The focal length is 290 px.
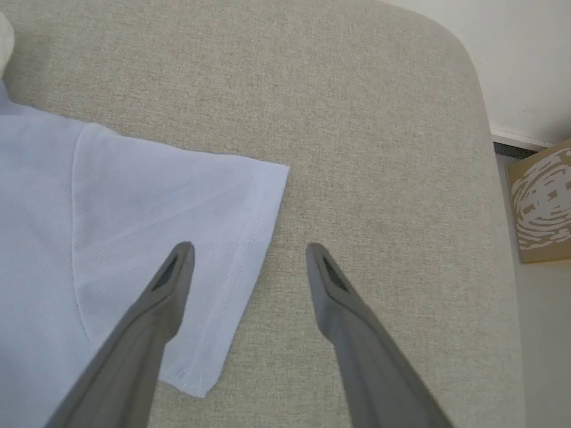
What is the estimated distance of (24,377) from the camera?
0.438 feet

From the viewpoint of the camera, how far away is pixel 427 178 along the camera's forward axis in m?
0.25

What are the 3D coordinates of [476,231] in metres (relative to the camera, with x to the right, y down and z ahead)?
(0.152, 0.014, 0.252)

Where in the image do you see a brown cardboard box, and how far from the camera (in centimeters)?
(566, 197), 63.5 centimeters

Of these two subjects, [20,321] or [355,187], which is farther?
[355,187]

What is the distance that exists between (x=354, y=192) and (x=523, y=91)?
23.30 inches

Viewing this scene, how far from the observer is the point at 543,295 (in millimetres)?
703

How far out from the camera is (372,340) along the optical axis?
0.07m

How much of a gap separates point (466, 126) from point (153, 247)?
294 millimetres

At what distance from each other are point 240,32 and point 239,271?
197 mm

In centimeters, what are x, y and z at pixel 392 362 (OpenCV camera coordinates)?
(2.3, 3.2, 6.6)

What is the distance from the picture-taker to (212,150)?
0.20 m

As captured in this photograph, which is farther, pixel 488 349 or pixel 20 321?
pixel 488 349

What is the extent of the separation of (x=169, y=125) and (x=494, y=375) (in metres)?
0.28

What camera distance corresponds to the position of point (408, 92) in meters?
0.28

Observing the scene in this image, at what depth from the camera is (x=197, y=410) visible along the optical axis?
158 millimetres

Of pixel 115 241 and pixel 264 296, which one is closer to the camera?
pixel 115 241

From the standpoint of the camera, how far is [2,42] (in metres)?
0.16
